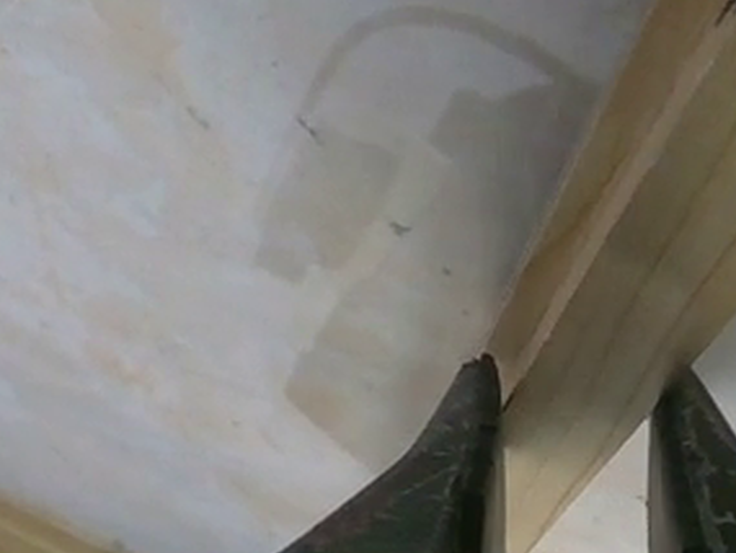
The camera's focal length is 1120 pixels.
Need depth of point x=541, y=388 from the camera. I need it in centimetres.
13.3 centimetres

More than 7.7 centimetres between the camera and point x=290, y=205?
yes

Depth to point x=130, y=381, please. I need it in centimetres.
23.8 centimetres

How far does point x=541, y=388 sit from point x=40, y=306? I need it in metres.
0.126 metres

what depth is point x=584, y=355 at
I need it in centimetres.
12.7 centimetres

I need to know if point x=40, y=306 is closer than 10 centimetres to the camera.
no

